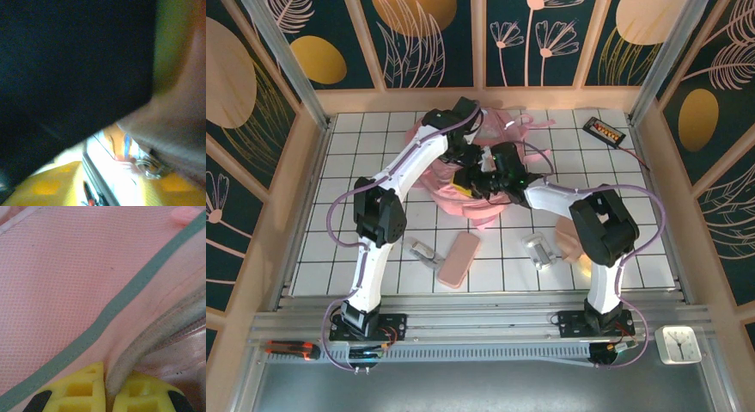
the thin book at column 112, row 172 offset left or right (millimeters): 15 right
